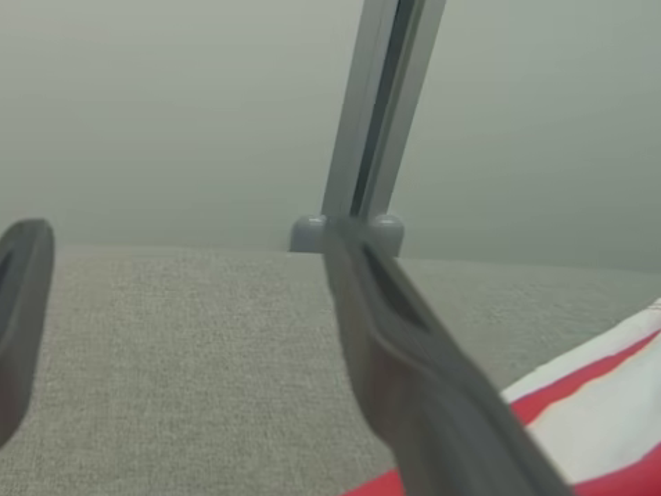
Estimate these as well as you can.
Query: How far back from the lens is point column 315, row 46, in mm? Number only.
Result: 610
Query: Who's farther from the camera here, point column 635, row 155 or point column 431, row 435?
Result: point column 635, row 155
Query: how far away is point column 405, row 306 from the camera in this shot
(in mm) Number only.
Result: 92
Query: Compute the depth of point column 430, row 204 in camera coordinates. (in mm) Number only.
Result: 735
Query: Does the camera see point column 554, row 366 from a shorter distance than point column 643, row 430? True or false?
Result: false
